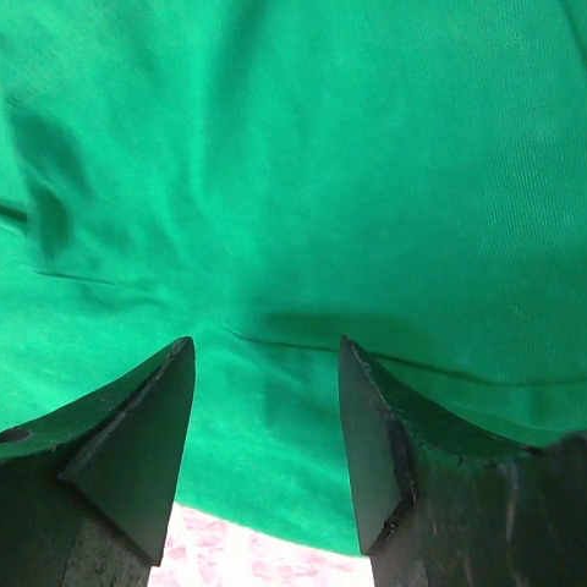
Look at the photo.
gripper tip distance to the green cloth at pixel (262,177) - 5.3 centimetres
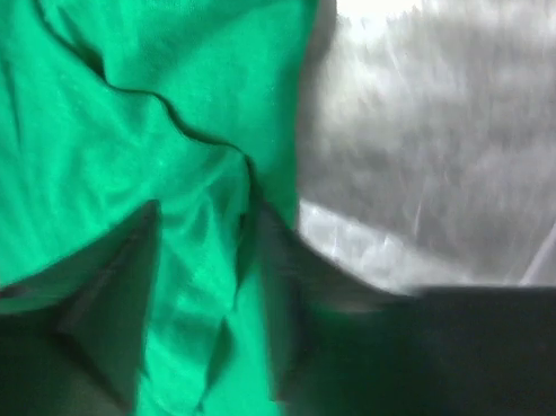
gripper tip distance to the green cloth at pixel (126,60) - 6.6 centimetres
